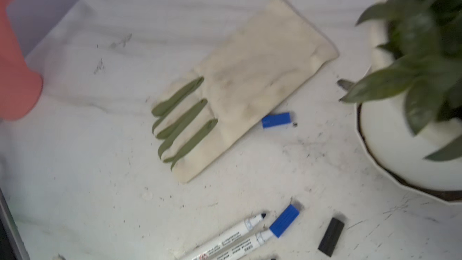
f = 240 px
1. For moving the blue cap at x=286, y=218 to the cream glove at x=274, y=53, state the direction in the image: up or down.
Up
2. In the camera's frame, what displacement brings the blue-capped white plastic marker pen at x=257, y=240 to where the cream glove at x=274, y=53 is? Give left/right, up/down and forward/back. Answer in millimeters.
Right by 26 millimeters, up by 203 millimeters, forward by 68 millimeters
